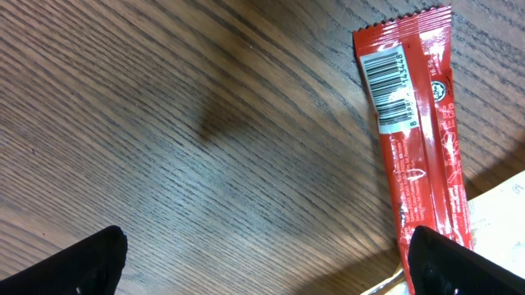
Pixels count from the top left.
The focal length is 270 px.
- Which way should a virtual pan shift the view, right or left, so that the white barcode at (x=385, y=68) drifts toward the centre?
= right
- To centre the red stick packet at (x=404, y=49) by extending the frame, which side should I extend, left or right?
= right
